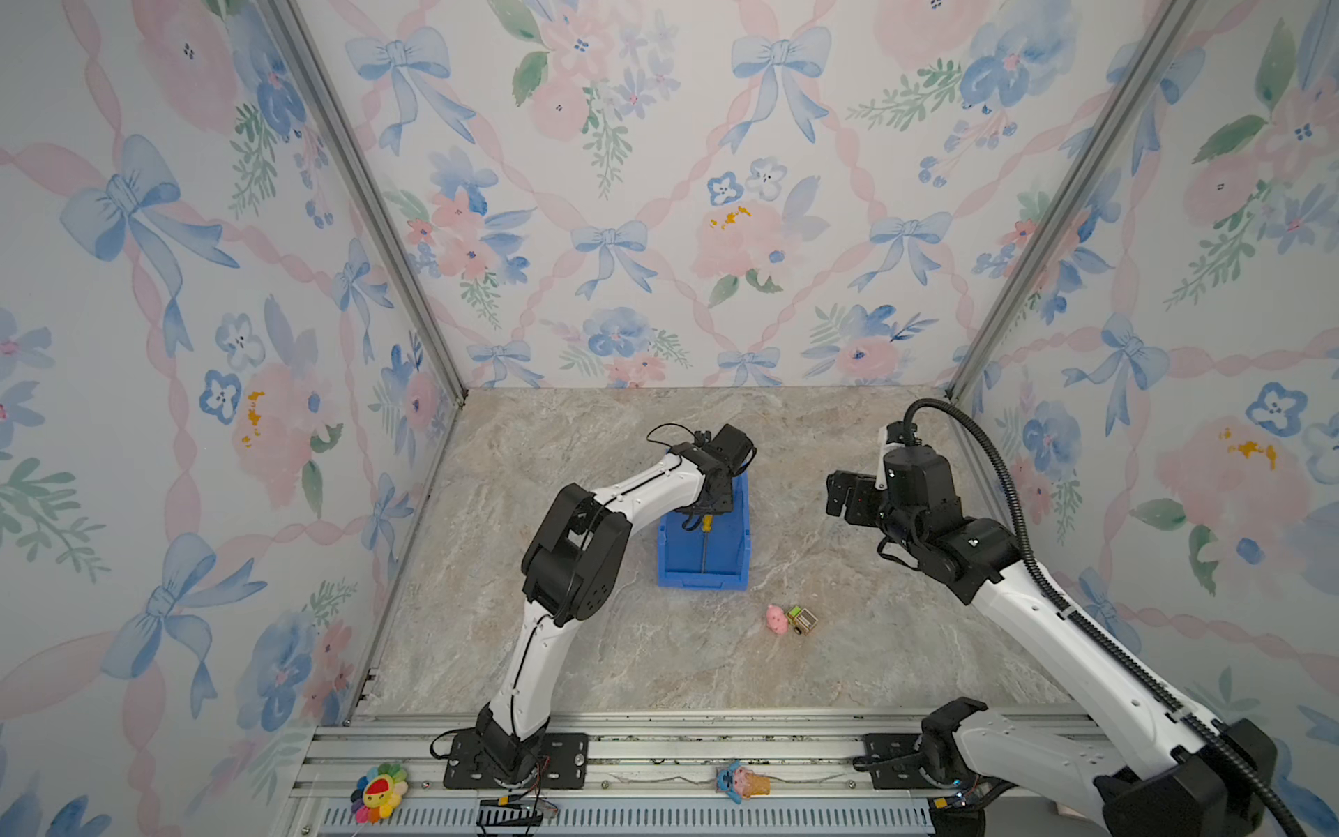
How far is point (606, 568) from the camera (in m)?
0.553
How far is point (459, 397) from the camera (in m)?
1.242
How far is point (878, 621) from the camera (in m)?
0.889
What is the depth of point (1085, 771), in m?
0.492
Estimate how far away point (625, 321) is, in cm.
111.8
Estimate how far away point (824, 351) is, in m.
1.178
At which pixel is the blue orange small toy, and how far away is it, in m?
(745, 782), 0.713 m
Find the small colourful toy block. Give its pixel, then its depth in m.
(801, 621), 0.852 m
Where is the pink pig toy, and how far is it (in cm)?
(775, 619), 86.1 cm
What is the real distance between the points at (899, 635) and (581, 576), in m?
0.600
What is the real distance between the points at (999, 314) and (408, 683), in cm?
128.0
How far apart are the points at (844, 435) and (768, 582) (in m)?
0.398
